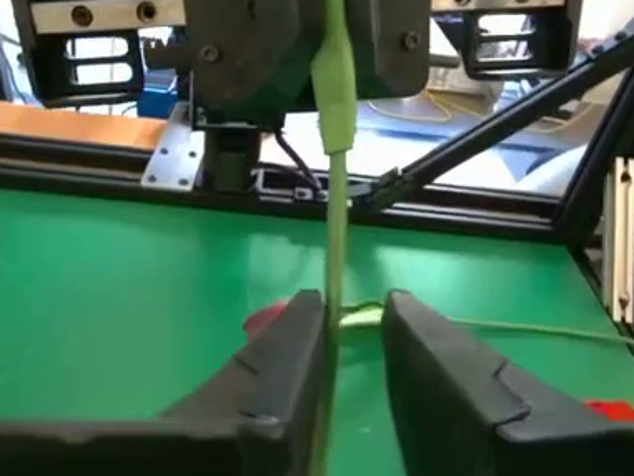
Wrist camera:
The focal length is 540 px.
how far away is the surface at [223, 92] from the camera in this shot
~5.9 inches

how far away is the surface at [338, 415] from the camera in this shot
~14.6 inches

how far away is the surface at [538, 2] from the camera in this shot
~6.6 inches

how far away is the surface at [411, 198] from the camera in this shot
~22.7 inches

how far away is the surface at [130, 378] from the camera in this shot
~14.5 inches

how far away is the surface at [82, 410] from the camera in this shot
~13.6 inches

